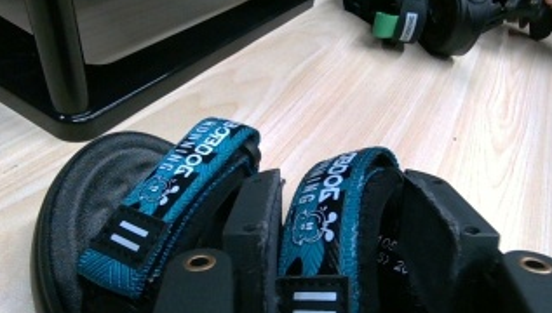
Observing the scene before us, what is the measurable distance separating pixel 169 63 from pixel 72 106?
0.219ft

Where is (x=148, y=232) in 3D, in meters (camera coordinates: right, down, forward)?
(-0.034, 0.021, 0.105)

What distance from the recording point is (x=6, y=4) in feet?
0.846

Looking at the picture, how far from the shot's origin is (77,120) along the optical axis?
18.9 cm

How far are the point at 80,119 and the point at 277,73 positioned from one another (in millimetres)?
134

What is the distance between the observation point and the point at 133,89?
212 millimetres

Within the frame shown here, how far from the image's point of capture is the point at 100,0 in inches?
11.27

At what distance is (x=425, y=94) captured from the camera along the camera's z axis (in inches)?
11.86

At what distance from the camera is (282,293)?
7.4 centimetres

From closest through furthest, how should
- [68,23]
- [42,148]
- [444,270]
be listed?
1. [444,270]
2. [68,23]
3. [42,148]

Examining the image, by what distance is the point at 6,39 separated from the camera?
0.718ft

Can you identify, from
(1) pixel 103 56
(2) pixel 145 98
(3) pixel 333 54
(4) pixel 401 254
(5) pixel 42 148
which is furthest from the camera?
(3) pixel 333 54

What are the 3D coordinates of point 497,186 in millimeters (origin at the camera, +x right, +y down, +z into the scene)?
(149, 20, 241)

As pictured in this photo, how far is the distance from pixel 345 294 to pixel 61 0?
0.503 ft

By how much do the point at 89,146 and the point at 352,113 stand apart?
16.8cm

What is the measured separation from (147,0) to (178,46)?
0.258 ft

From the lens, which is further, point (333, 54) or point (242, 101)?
point (333, 54)

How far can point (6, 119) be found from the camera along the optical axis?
197 millimetres

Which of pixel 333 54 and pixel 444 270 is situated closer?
pixel 444 270

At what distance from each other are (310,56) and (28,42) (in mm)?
181

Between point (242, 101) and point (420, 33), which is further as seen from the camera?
point (420, 33)

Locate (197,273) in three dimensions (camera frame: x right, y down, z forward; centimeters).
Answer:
(-1.3, 2.0, 6.6)

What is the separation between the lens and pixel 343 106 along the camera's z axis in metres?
0.266
